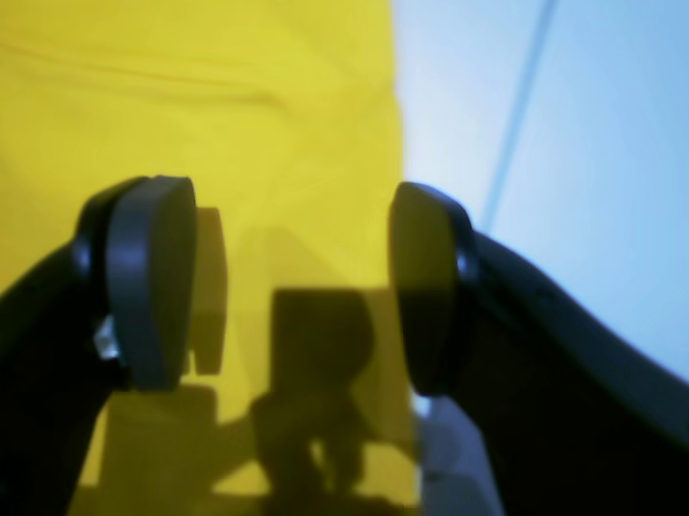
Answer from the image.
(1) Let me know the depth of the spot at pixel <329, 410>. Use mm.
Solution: 151 millimeters
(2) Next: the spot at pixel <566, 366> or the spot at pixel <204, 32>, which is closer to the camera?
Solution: the spot at pixel <566, 366>
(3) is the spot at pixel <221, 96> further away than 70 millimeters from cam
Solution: yes
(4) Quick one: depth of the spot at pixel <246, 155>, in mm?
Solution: 161 millimeters
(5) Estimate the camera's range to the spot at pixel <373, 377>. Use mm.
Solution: 152 millimeters
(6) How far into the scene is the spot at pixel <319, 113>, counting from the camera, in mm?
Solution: 161 millimeters
